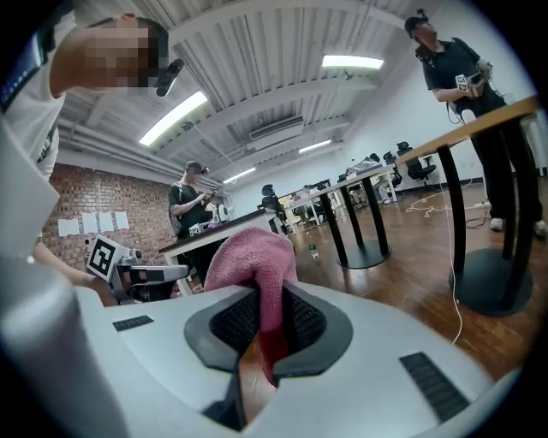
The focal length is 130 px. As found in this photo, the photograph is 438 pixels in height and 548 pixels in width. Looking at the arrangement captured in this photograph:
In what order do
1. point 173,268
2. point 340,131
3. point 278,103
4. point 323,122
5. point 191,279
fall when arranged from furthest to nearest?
point 340,131 → point 323,122 → point 191,279 → point 278,103 → point 173,268

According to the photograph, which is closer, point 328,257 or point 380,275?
point 380,275

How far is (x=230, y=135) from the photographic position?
2957 millimetres

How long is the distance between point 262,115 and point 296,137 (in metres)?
1.392

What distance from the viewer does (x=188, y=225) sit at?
1.225 metres

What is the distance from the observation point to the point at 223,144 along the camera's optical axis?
3162 mm

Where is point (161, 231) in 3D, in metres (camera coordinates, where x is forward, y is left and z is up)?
(2.167, 2.276, -0.298)

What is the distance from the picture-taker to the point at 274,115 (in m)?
2.752

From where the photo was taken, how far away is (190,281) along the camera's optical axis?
2311mm

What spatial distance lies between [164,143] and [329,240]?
3.868 meters

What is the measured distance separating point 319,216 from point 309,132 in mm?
2691

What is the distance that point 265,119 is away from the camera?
9.242 feet

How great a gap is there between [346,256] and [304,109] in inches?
144.76

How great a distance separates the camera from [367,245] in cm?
124.2

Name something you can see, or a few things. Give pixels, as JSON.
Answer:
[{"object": "cloth", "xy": [254, 259]}]

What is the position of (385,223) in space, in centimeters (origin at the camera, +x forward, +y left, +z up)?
(156.4, -169.2, -10.2)

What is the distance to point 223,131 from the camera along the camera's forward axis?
2708mm

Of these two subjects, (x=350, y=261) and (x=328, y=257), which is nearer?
(x=350, y=261)
